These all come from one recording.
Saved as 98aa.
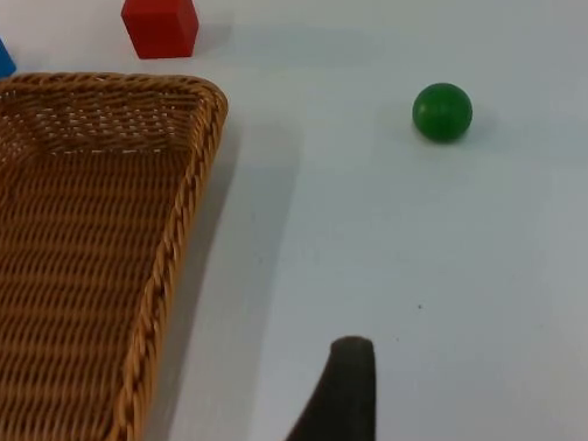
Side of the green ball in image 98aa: right.
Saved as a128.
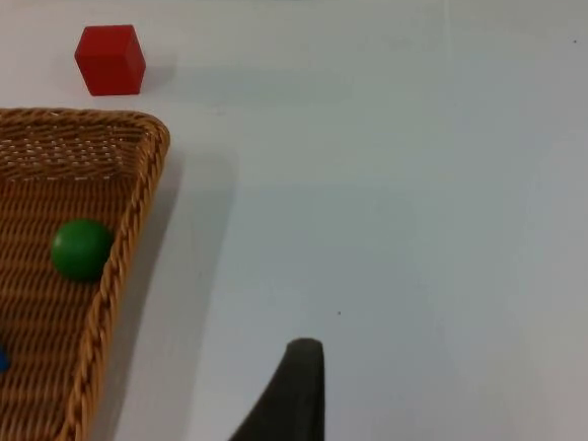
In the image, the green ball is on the left.
